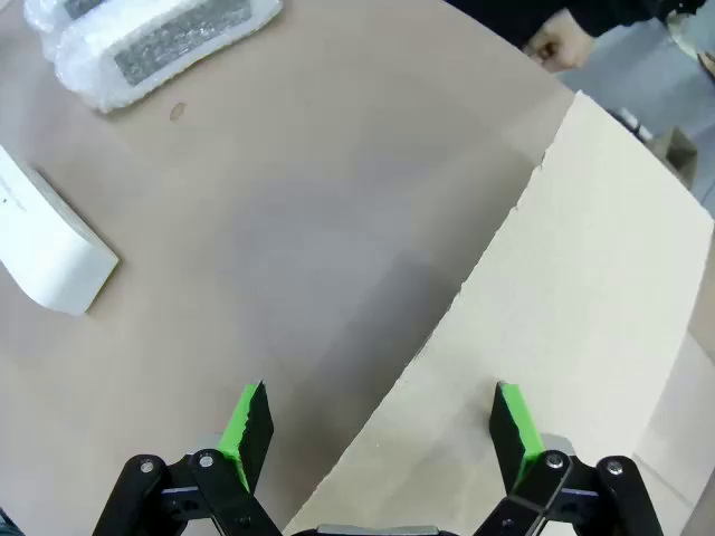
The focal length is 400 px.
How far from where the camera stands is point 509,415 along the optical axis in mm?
113

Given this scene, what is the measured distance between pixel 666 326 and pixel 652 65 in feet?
6.084

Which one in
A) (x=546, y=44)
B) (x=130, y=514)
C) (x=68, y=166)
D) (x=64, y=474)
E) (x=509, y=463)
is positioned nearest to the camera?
(x=130, y=514)

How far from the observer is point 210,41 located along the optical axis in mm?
252

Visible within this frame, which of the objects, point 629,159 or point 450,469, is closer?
point 450,469

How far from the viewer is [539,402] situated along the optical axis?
0.483 feet

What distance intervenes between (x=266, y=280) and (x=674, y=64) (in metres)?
1.898

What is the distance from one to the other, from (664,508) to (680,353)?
14.5cm

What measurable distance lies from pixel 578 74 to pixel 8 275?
6.265ft

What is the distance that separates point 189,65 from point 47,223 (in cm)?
16.3

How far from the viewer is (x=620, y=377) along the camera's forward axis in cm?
15.1

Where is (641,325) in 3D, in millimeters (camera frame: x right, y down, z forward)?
(134, 23, 157)

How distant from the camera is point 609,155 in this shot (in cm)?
17.3

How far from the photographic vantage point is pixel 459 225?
270 millimetres

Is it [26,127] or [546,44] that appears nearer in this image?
[26,127]

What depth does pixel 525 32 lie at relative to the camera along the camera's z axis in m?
0.434

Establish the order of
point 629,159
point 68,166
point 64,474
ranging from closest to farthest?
point 629,159 < point 64,474 < point 68,166

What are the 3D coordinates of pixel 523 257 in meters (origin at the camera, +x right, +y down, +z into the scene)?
(0.069, -0.008, 0.158)

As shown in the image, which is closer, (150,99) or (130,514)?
(130,514)

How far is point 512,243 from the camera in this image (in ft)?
0.520

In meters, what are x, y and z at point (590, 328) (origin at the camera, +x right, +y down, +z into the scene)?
(0.101, 0.022, 0.155)

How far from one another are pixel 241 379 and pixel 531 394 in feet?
0.555

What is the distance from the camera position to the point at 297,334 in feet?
0.810
